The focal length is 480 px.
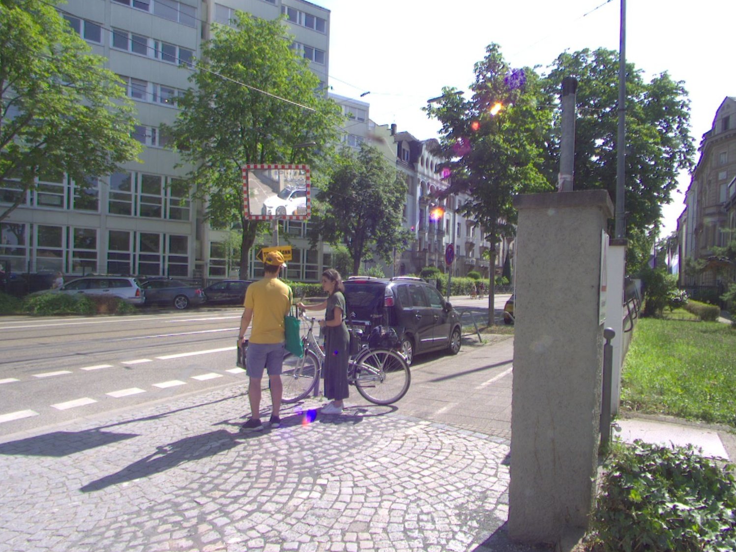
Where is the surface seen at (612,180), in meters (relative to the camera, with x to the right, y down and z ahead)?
(13.25, -4.99, 26.21)

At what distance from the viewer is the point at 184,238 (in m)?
35.4

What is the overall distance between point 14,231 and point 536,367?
35497 mm

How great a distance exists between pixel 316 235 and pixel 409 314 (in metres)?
29.4

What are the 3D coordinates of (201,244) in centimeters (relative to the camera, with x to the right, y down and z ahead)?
(-1317, -239, 3839)

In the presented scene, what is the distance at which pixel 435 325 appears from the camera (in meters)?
10.0

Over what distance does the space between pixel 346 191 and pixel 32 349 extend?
2830cm

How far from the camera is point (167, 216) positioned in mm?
32519

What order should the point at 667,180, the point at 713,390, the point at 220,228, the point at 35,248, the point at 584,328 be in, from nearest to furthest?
the point at 584,328, the point at 713,390, the point at 667,180, the point at 35,248, the point at 220,228

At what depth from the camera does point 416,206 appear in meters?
62.2

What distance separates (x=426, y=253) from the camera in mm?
61469

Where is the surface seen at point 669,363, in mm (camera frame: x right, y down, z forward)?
(4970, 1384, 7907)

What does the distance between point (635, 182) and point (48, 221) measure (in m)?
33.6

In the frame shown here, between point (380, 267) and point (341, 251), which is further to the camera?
point (380, 267)

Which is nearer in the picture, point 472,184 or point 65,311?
point 472,184

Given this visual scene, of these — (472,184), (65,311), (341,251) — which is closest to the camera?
(472,184)

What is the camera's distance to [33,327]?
13.3 meters

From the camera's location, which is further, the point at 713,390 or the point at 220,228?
the point at 220,228

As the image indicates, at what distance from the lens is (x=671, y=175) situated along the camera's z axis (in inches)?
1147

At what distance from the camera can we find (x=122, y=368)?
7964 millimetres

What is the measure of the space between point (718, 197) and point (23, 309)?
56.3 metres

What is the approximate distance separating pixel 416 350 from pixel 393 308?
1.22 meters

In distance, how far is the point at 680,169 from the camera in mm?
30157
